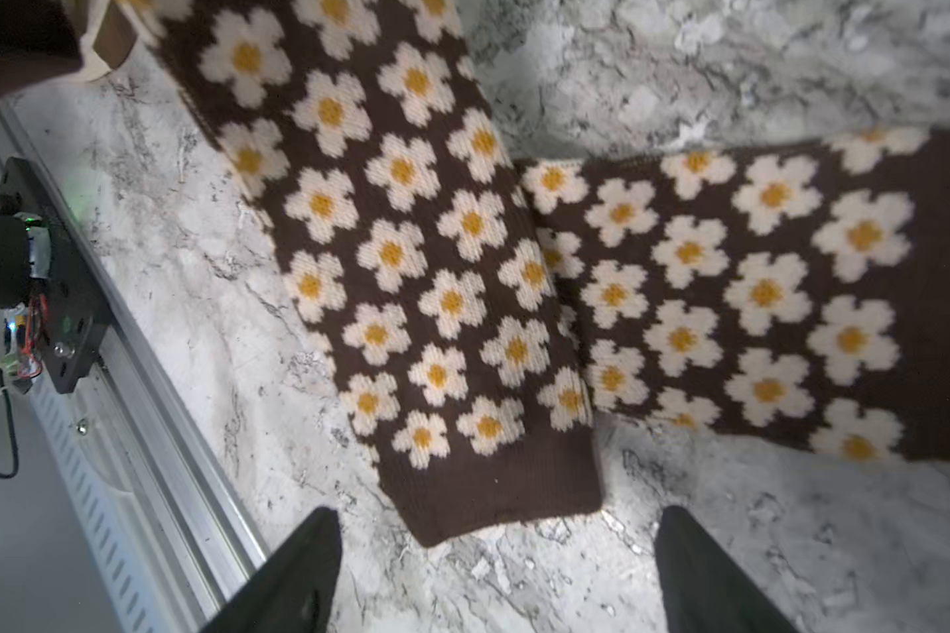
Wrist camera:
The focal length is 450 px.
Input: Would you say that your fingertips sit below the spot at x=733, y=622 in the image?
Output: no
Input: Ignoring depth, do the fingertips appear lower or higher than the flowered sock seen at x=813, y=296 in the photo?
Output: lower
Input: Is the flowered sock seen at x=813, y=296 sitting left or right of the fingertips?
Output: right
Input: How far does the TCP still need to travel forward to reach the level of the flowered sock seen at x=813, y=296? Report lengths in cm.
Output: 4.1 centimeters
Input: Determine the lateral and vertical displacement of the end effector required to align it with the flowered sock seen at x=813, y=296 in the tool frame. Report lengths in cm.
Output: 8.2 centimeters to the right, then 3.3 centimeters up
